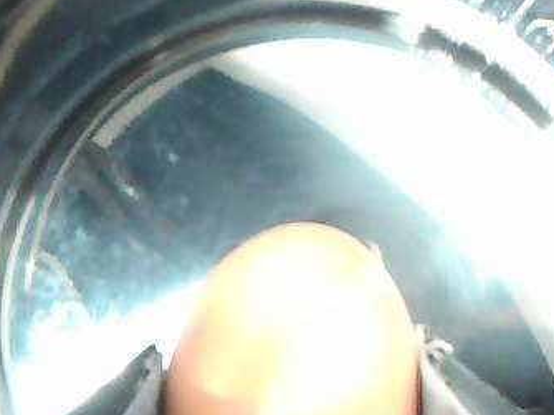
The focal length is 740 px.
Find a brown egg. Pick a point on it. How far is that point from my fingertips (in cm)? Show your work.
Where the fingertips would meet: pixel (305, 396), depth: about 12.3 cm
Brown egg: pixel (291, 384), depth: about 10.6 cm
Ahead = object depth - fingertip depth = 10.6 - 12.3 = -1.7 cm
Right of the fingertips: about -0.2 cm
Down from the fingertips: about -0.6 cm
Distance = sqrt(ahead^2 + right^2 + down^2) = sqrt((-1.7)^2 + (-0.2)^2 + (-0.6)^2) = 1.8 cm
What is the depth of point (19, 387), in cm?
16.8
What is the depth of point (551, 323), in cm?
16.5
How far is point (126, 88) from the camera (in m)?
0.162
